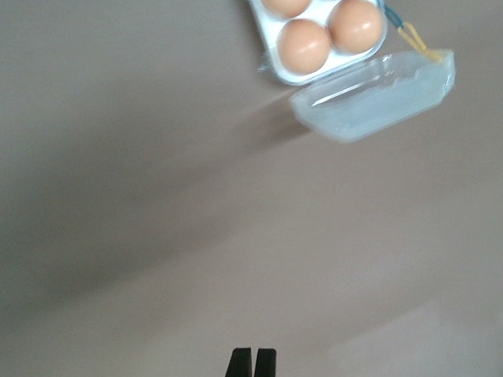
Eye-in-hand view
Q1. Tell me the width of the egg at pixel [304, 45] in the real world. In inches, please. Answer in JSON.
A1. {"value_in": 1.6}

